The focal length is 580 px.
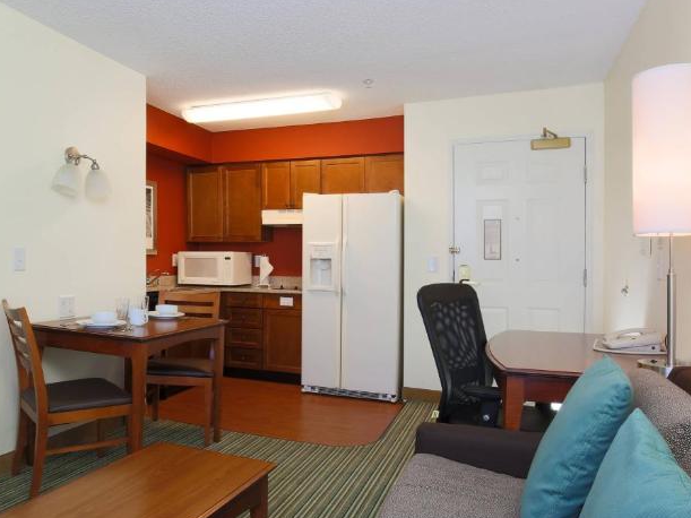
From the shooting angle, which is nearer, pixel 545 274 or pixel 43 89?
pixel 43 89

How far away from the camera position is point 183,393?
472cm

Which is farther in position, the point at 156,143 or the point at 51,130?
the point at 156,143

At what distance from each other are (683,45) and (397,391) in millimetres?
3059

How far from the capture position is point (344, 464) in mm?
3207

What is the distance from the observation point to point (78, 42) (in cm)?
325

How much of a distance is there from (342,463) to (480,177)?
2.50 m

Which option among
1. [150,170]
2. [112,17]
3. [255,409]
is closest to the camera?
[112,17]

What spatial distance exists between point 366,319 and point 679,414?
342 cm

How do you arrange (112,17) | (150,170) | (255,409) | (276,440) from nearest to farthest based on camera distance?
(112,17), (276,440), (255,409), (150,170)

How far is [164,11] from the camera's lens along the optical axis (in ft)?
9.60

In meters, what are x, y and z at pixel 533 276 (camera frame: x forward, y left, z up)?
(4.58, -1.36, -0.13)

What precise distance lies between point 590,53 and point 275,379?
3.53 m

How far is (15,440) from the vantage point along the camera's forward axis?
2839 millimetres

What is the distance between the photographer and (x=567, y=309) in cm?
452

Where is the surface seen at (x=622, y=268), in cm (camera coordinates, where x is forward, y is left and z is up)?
(373, -161, -6)

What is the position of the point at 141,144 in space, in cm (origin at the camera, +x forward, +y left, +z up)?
(388, 142, 80)

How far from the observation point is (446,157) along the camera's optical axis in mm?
4731

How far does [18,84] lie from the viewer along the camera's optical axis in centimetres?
284

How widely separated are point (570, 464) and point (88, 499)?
1.32 m

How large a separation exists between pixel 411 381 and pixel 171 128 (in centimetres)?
299

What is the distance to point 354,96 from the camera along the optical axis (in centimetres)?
457
